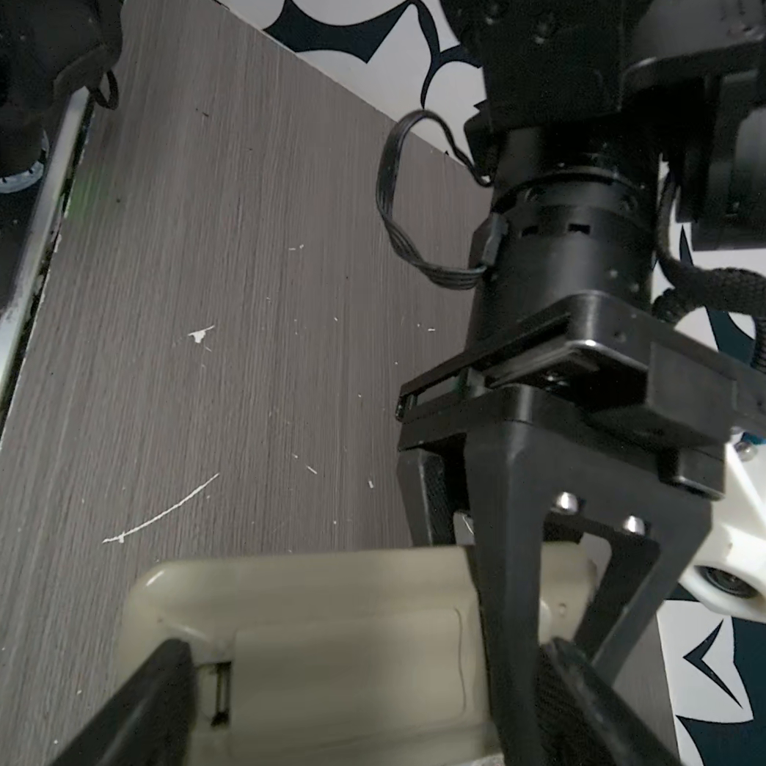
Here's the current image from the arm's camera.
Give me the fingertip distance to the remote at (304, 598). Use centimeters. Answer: Around 2.2 cm to the remote at (304, 598).
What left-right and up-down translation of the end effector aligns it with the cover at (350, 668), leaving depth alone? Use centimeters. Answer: You'd go 0.3 cm left and 1.6 cm down.
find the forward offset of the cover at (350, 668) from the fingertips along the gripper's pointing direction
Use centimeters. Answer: Approximately 1.0 cm.
